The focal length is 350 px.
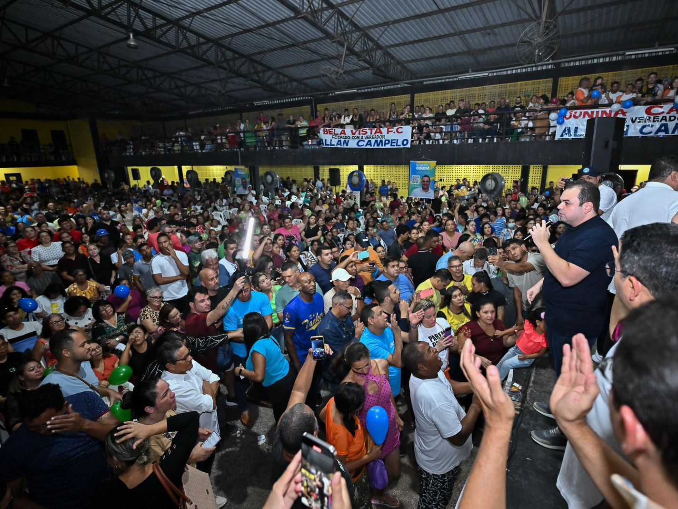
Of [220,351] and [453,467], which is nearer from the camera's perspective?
[453,467]

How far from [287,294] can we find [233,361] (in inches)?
38.8

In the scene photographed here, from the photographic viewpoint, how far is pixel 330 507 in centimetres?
110

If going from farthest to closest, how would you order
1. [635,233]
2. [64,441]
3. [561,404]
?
[64,441] → [635,233] → [561,404]

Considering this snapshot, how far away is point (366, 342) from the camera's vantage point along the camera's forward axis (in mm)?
3345

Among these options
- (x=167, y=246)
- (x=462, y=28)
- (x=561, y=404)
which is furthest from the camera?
(x=462, y=28)

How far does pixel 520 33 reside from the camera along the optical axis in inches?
415

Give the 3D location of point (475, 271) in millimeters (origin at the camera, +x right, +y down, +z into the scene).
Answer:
(1843, 228, 4638)

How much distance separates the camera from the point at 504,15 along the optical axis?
9772 millimetres

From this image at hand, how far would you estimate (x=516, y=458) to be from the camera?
2.17 m

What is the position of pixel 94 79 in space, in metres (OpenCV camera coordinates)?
(-13.33, -9.56, 19.79)

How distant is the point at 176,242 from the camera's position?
6.63 meters

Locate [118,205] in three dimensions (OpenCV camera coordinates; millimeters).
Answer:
(-7462, -1672, 12222)

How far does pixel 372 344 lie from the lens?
3.35 meters

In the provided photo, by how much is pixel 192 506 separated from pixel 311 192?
13.4 m

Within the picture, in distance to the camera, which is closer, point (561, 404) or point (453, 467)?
point (561, 404)

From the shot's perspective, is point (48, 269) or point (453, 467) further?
point (48, 269)

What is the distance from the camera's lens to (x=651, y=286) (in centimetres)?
130

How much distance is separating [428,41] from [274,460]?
13738 mm

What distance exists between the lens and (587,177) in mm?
3750

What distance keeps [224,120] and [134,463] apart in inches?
1014

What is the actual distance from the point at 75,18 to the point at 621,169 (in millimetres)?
20140

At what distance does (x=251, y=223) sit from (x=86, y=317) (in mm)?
2558
